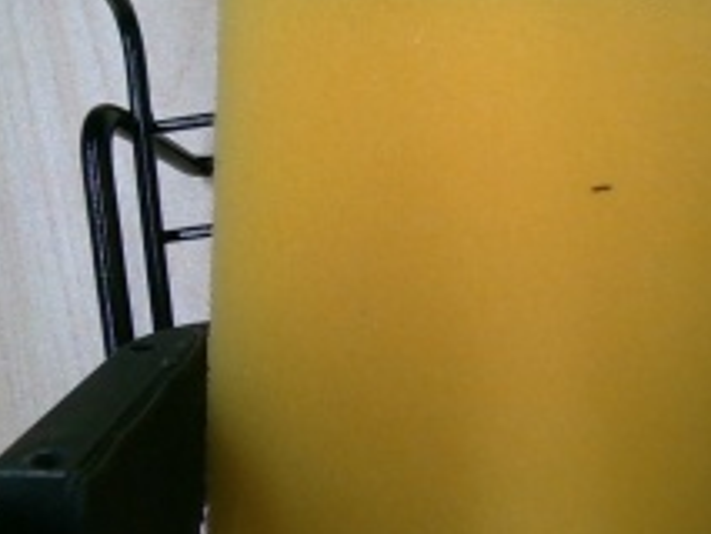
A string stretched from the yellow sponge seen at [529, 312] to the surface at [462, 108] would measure 0.02 m.
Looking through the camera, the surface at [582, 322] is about 0.06 m away.
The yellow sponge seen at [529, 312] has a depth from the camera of 0.06 m.
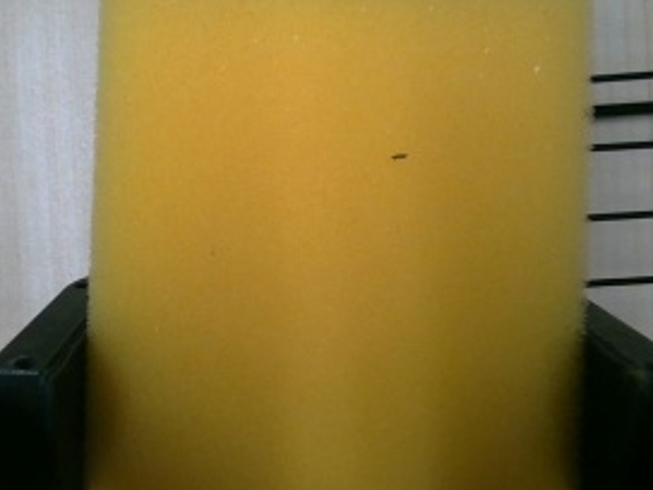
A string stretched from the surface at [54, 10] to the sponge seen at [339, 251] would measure 0.16 m.
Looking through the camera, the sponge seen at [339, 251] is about 0.06 m away.
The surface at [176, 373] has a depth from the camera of 0.06 m.
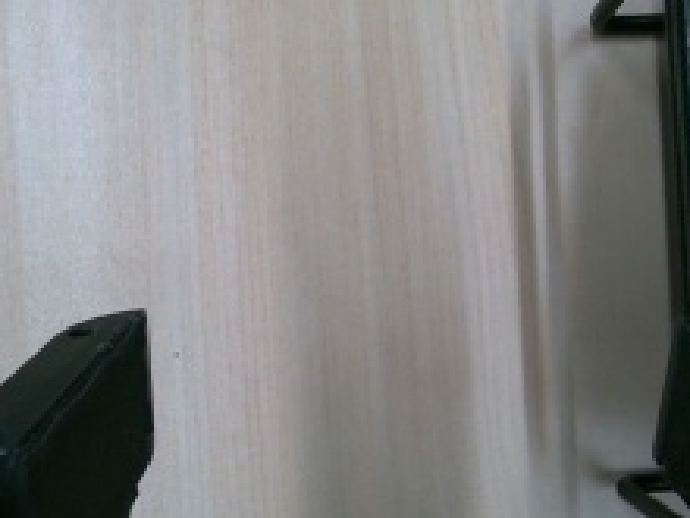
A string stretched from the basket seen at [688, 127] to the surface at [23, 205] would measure 0.14 m.
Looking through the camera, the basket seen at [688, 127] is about 0.12 m away.
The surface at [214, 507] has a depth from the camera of 0.15 m.
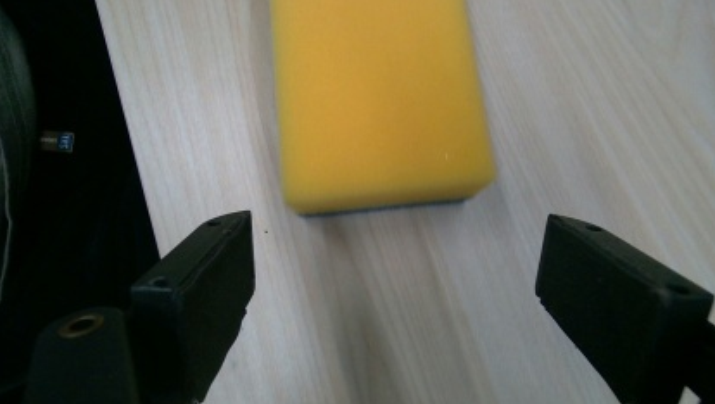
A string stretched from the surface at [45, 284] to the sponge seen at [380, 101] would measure 0.25 m.
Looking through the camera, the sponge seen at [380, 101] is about 0.12 m away.
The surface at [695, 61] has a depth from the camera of 0.16 m.
